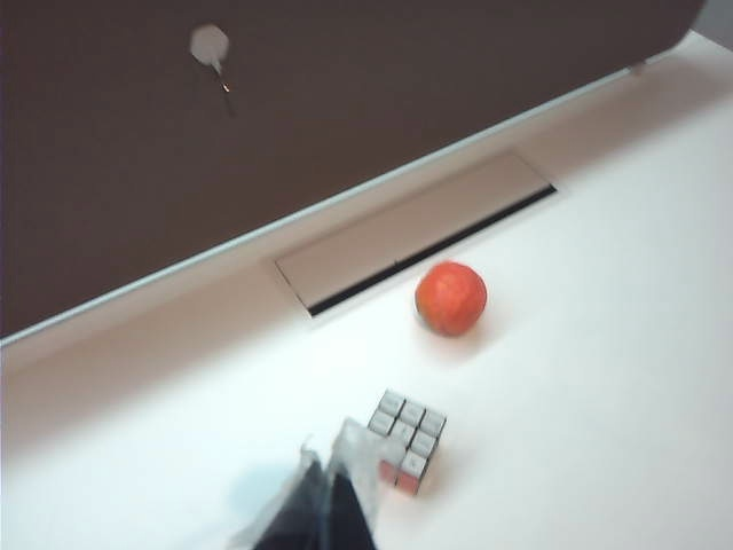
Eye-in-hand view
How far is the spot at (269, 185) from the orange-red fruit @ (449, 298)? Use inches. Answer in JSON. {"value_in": 9.0}
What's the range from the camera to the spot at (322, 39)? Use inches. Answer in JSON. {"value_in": 18.3}
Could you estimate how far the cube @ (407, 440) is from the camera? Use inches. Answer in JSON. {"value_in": 16.6}
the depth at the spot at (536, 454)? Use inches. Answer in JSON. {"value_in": 18.7}
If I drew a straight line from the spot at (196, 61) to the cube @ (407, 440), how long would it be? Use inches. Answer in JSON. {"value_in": 13.6}
